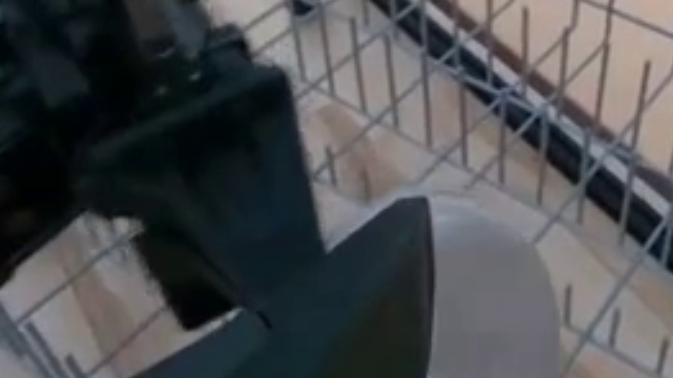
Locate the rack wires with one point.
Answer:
[594, 73]

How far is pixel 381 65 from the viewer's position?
746 millimetres

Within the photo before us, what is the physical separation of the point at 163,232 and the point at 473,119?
1.497 ft

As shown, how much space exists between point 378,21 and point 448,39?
74mm

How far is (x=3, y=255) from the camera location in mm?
276

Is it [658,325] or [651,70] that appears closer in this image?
[658,325]

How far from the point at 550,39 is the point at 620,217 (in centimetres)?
21.5

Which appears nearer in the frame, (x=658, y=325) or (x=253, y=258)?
(x=253, y=258)

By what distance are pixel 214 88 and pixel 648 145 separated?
0.484 metres

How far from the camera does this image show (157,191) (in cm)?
24.4

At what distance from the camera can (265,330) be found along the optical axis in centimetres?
7.4

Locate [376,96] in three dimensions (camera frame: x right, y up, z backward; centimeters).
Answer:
(3.5, 8.0, -72.2)

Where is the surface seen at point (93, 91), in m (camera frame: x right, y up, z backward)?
(-0.066, 0.028, -0.250)

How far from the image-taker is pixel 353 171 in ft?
2.198

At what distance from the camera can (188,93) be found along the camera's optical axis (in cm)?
24.5

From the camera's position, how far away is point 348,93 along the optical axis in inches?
28.65

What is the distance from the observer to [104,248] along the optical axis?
64.5 cm

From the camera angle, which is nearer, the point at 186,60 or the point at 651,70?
the point at 186,60
